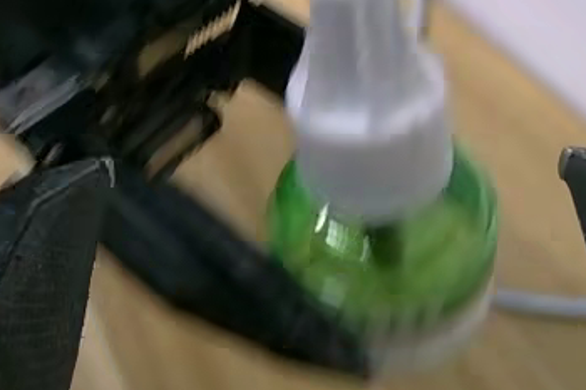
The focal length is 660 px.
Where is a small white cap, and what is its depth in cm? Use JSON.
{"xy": [367, 91], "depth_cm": 9.7}
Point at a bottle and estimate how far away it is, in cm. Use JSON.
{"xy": [395, 231], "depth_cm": 11.8}
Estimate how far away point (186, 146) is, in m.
0.17
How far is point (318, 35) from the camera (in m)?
0.09
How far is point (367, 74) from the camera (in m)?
0.10
